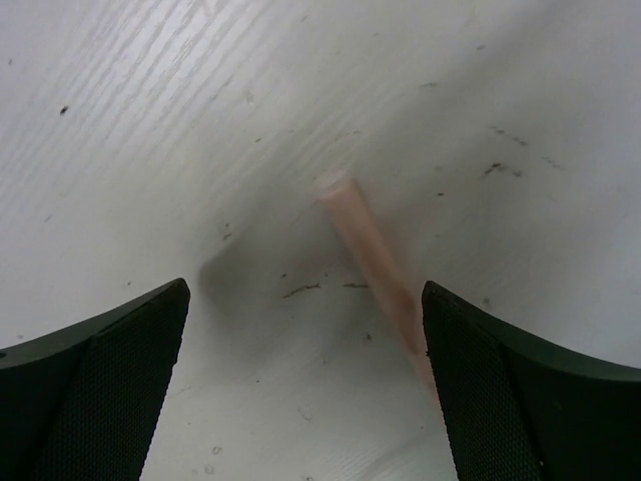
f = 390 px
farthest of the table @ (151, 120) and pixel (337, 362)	pixel (337, 362)
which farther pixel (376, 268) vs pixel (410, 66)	pixel (376, 268)
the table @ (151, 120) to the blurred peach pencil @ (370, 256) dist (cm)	9.2
